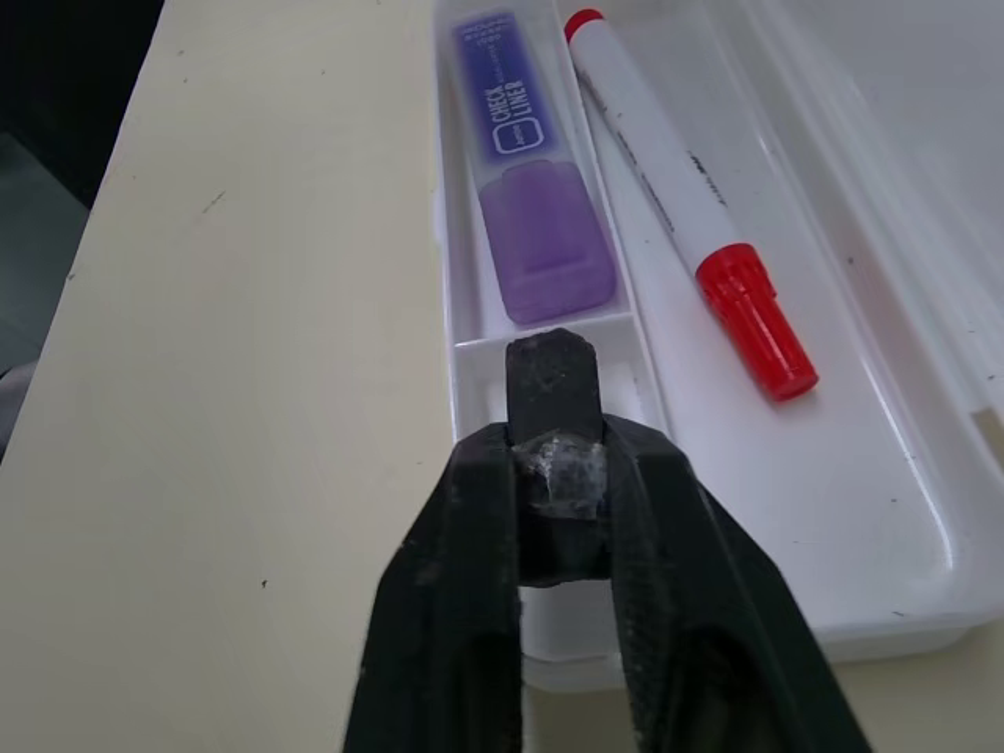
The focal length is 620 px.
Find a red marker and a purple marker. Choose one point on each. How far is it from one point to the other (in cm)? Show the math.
Red marker: at (675, 189), depth ≈ 14.5 cm
Purple marker: at (534, 174), depth ≈ 15.0 cm
Offset in the image plane ≈ 3.3 cm
Depth offset = 15.0 - 14.5 = 0.5 cm
Straight-line distance = √(offset in the image plane² + depth offset²) = √(3.3² + 0.5²) = 3.3 cm
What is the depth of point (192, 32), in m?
0.245
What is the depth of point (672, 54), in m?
0.178
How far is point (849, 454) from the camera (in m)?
0.118
